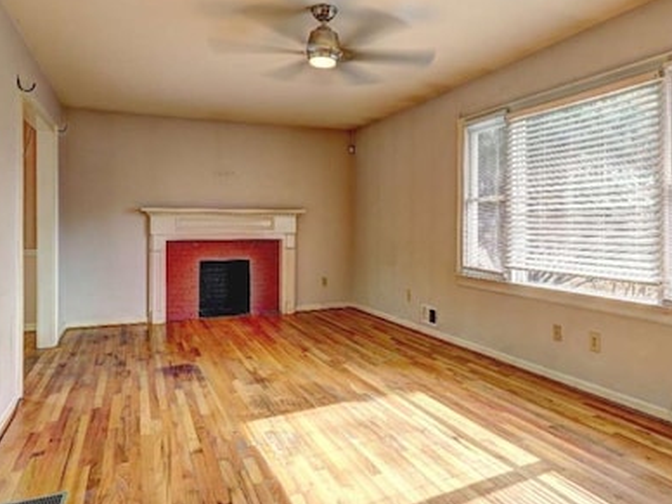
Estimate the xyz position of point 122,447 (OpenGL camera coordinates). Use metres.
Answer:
(-1.09, -1.00, -2.70)

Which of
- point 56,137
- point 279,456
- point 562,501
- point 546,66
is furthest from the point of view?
point 56,137

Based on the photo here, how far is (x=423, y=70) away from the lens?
413 centimetres

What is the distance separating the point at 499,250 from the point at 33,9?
369cm

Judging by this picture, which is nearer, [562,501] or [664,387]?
[562,501]

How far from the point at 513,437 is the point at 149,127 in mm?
5106

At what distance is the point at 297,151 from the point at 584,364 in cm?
440

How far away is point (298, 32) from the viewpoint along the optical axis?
3.33m

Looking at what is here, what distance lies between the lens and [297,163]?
6602 mm

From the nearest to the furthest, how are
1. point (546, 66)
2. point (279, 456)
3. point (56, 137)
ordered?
point (279, 456) < point (546, 66) < point (56, 137)

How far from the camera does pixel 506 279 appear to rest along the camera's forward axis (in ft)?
13.4

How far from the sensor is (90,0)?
292 centimetres

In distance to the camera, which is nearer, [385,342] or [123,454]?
[123,454]

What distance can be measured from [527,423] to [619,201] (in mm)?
1488

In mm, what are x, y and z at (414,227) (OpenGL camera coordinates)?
(864, 270, -5418)

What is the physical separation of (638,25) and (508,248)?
5.93ft

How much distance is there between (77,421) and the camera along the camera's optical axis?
3080 mm

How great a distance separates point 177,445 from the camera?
2714mm

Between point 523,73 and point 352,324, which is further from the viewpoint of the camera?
point 352,324

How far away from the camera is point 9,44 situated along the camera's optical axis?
3.10m

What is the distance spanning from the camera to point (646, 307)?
2.95 meters

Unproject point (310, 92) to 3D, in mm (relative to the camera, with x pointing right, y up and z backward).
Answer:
(-235, 1564, -4863)

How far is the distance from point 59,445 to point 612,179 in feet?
11.7
